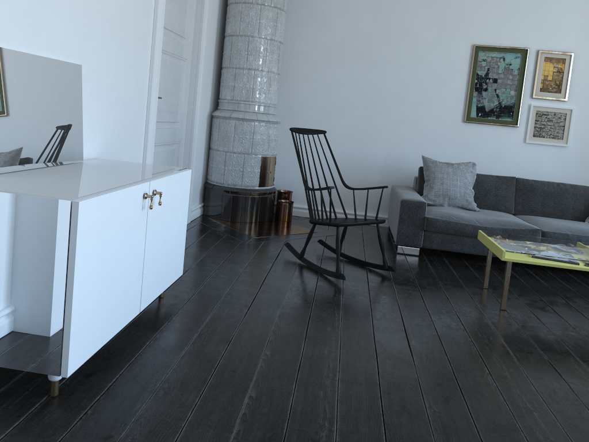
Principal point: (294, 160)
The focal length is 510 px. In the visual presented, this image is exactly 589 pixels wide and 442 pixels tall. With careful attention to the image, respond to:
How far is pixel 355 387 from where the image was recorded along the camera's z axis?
2.10 meters

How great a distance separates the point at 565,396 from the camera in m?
2.20

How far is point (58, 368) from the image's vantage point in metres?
1.73

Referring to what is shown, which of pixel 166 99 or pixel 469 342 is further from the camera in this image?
pixel 166 99

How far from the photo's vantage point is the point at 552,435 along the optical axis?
1890mm

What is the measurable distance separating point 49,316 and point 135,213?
55 centimetres

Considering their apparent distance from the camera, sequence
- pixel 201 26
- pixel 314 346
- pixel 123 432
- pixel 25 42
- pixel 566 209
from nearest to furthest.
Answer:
1. pixel 123 432
2. pixel 25 42
3. pixel 314 346
4. pixel 201 26
5. pixel 566 209

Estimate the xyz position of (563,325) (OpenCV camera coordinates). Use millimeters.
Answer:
(1624, 995, 3059)

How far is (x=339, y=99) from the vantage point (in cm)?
549

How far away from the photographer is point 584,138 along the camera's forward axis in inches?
207

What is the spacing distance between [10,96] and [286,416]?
5.47 feet

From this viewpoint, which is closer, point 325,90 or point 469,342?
point 469,342

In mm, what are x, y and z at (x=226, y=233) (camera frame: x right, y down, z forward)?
(-601, 647, 4504)

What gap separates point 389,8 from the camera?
5.37 meters

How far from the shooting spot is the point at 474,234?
428 cm

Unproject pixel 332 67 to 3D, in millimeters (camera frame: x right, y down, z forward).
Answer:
(407, -1004, 5476)

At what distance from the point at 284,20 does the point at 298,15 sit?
0.39 metres

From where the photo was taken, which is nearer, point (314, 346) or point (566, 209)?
point (314, 346)

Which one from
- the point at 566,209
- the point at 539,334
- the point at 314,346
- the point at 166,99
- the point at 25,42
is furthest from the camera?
the point at 566,209

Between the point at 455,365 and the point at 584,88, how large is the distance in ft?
13.0

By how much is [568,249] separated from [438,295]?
7402 mm

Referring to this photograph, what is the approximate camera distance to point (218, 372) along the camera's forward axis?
2107mm

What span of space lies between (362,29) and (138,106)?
2877mm
